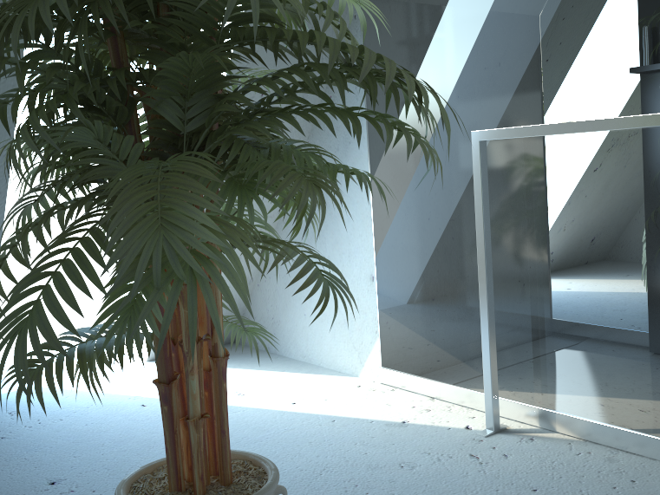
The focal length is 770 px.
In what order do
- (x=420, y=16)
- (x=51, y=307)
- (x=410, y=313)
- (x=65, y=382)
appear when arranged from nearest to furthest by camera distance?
(x=51, y=307)
(x=420, y=16)
(x=410, y=313)
(x=65, y=382)

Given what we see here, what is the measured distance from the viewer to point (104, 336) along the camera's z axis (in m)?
1.28

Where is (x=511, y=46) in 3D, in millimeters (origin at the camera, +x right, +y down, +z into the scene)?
(512, -568, 2158)

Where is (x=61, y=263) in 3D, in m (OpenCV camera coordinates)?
(-0.39, 0.02, 1.10)

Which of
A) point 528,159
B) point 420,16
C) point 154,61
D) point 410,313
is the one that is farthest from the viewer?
point 410,313

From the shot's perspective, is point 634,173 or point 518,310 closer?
point 634,173

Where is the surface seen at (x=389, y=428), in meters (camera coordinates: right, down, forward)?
(0.18, 0.54, 2.31)

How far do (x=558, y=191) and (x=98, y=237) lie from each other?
1.37 metres

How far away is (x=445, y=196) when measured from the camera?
2425 mm

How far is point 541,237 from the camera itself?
2.16 m

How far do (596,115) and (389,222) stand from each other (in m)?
0.86

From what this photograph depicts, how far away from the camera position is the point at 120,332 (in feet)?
3.61

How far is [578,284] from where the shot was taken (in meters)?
2.08

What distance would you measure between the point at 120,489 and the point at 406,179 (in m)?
1.51

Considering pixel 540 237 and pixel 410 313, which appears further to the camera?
pixel 410 313

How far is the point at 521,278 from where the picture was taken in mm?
2230

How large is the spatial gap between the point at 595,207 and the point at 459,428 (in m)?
0.75

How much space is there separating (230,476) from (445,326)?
4.16 feet

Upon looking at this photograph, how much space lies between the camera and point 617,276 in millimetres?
1987

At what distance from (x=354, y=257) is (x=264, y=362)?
666 mm

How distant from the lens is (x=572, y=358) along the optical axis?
213 centimetres

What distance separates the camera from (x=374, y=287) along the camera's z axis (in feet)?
9.02

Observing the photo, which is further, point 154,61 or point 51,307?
point 154,61
